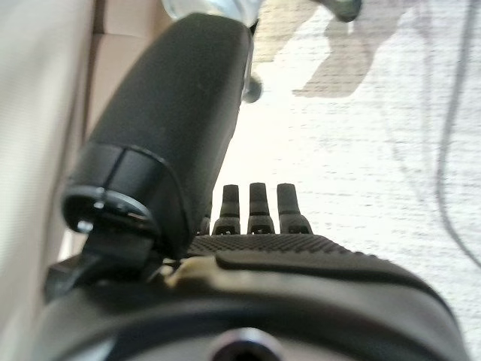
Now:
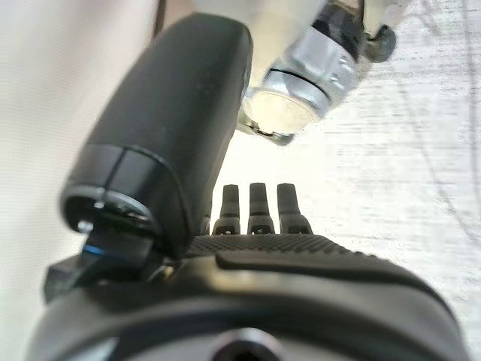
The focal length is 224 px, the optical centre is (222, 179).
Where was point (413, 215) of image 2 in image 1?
[369, 172]
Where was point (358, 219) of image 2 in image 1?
[318, 176]
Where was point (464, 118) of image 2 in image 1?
[422, 79]
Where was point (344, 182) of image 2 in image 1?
[307, 139]
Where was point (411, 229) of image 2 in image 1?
[366, 185]
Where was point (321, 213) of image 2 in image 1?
[283, 171]
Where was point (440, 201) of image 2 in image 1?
[394, 159]
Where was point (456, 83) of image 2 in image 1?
[417, 45]
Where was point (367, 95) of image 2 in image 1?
[334, 54]
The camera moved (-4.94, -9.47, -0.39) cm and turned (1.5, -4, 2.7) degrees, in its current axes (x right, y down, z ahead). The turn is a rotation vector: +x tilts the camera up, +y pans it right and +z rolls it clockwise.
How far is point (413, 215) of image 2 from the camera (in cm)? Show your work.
In image 1: (369, 172)
Lens distortion: small
Without the rotation = (369, 172) rotated by (-1.5, 4, -2.7) degrees = (392, 170)
Shift in y = 170 - 215 = -45 px
Pixels from centre = 170 - 179 = -9 px
Depth = (focal length * move down - pixels from centre * move ahead) / shift = (224 * (-9.47) - (-9) * (-0.39)) / (-45) = (-2121.28 - 3.51) / (-45) = -2124.79 / (-45) = 47.2 cm
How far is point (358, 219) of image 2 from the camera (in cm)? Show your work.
In image 1: (318, 176)
Lens distortion: small
Without the rotation = (318, 176) rotated by (-1.5, 4, -2.7) degrees = (337, 177)
Shift in y = 177 - 219 = -42 px
Pixels from centre = 177 - 179 = -2 px
Depth = (focal length * move down - pixels from centre * move ahead) / shift = (224 * (-9.47) - (-2) * (-0.39)) / (-42) = (-2121.28 - 0.78) / (-42) = -2122.06 / (-42) = 50.5 cm
